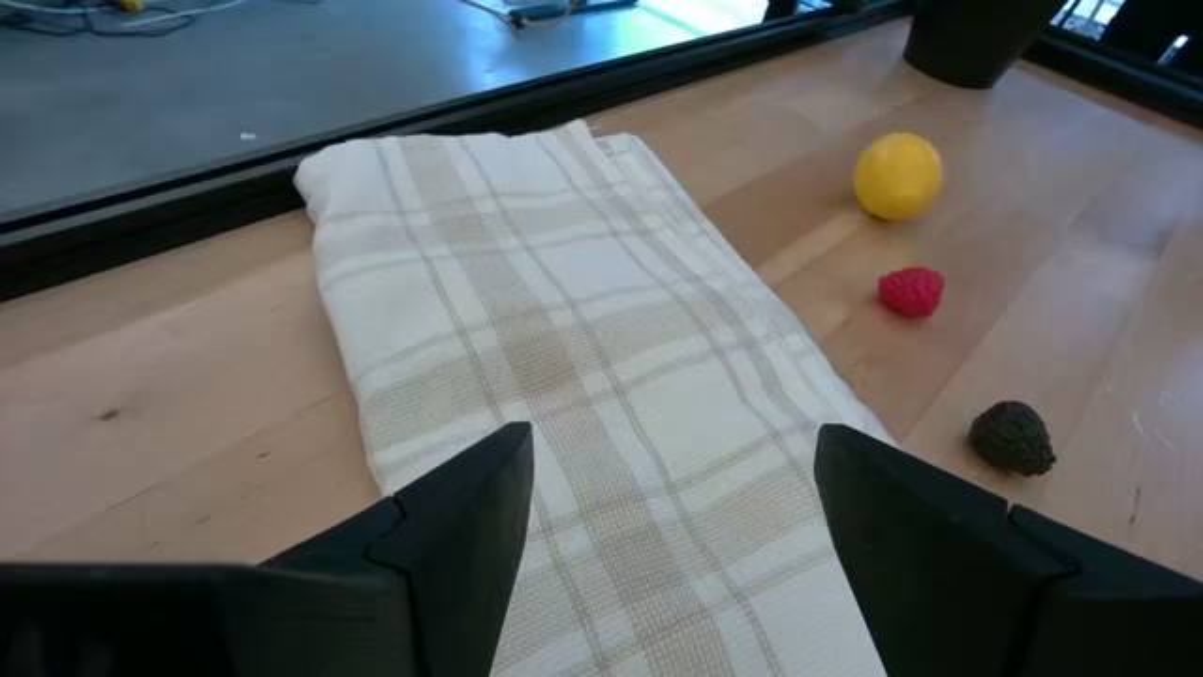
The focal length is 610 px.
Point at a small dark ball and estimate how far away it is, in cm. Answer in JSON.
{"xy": [1008, 433], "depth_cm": 23.0}
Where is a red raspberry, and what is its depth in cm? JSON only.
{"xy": [908, 288], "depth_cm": 28.0}
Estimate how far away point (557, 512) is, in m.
0.186
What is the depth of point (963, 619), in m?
0.065
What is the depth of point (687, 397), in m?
0.225
